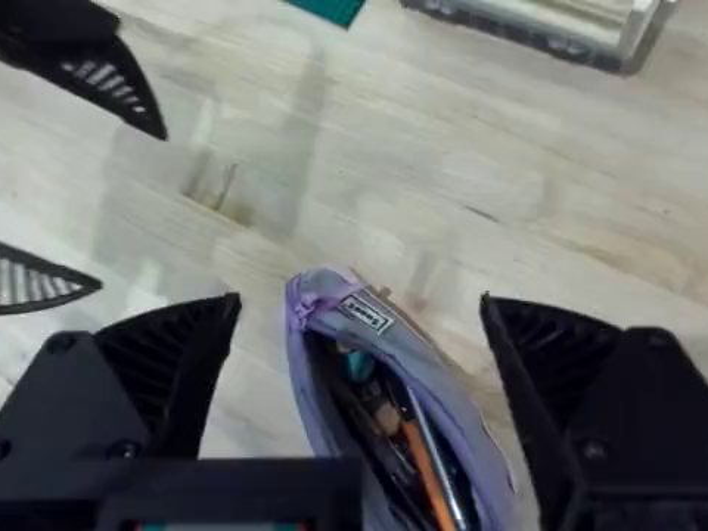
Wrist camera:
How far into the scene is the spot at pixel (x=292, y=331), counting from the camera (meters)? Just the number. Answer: 0.340
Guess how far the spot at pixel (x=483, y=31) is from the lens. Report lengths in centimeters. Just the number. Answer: 43.9
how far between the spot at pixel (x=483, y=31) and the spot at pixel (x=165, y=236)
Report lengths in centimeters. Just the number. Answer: 32.4
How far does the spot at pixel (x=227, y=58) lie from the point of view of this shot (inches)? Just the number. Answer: 19.7
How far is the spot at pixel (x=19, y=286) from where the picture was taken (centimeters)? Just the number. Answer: 27.3
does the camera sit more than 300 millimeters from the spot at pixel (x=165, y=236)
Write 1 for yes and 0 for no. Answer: 1
